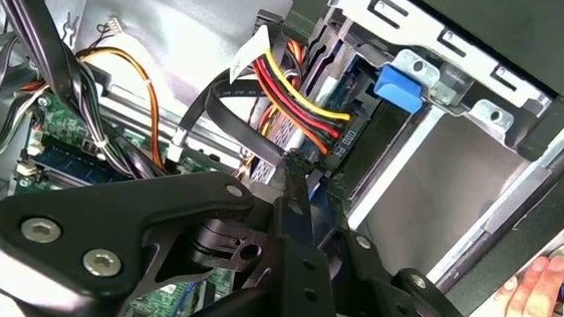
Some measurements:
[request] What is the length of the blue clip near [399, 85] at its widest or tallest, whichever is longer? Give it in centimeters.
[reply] 1.8 centimeters.
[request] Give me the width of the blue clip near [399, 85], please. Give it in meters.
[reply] 0.011 meters.
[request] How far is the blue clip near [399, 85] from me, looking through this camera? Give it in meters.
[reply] 0.135 meters.
